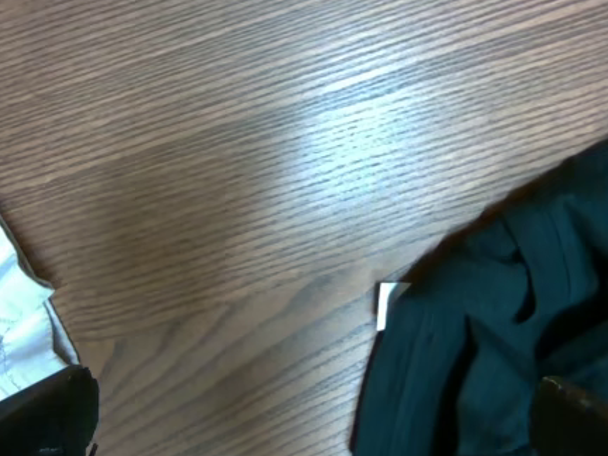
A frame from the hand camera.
dist the point at column 277, row 320 to the point at column 366, row 186 (m)?
~0.087 metres
How distant is the point at column 366, row 11 from the point at column 607, row 225 (m)?
~0.161 metres
What is the distance between the camera and the point at column 498, row 69 (m)?
~0.239 metres
